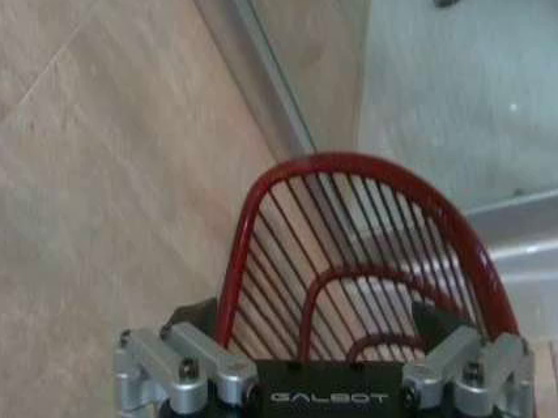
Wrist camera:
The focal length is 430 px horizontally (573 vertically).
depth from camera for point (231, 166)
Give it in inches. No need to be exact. 17 in
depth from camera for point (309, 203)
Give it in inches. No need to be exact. 17 in
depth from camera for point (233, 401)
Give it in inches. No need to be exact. 5 in
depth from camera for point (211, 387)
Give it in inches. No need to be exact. 5 in
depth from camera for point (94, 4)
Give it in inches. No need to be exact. 12 in
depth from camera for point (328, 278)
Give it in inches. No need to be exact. 18 in
